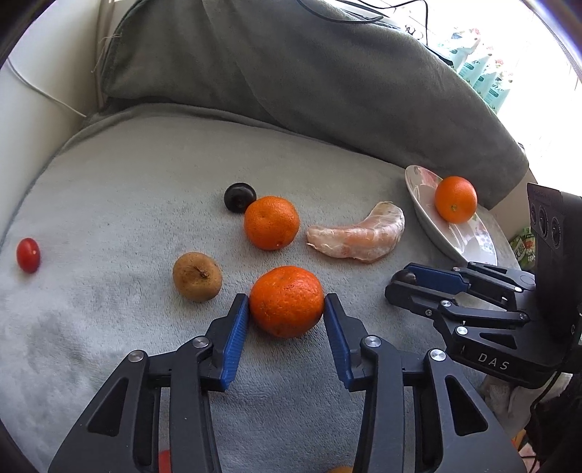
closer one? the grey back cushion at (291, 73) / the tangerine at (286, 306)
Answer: tangerine
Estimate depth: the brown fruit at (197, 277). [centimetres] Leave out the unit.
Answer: 10.7
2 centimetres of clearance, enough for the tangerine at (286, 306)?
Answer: no
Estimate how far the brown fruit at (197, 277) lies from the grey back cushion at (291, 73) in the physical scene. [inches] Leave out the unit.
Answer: 9.2
